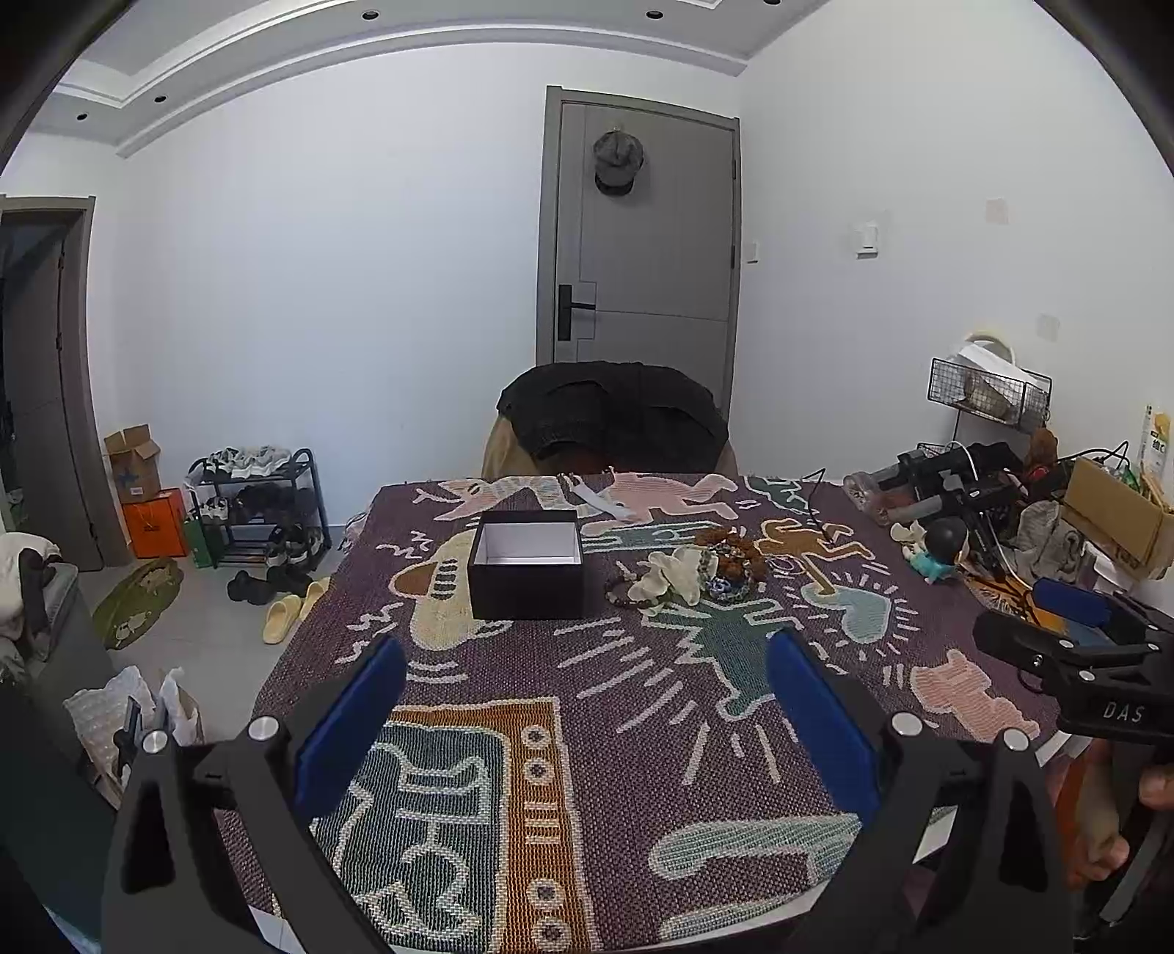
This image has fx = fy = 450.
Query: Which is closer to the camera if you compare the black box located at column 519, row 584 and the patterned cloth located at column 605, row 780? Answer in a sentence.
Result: Of the patterned cloth located at column 605, row 780 and the black box located at column 519, row 584, the one nearer the lens is the patterned cloth.
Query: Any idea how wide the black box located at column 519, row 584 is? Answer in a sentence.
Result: Side to side, the width of the black box located at column 519, row 584 is about 10.2 centimetres.
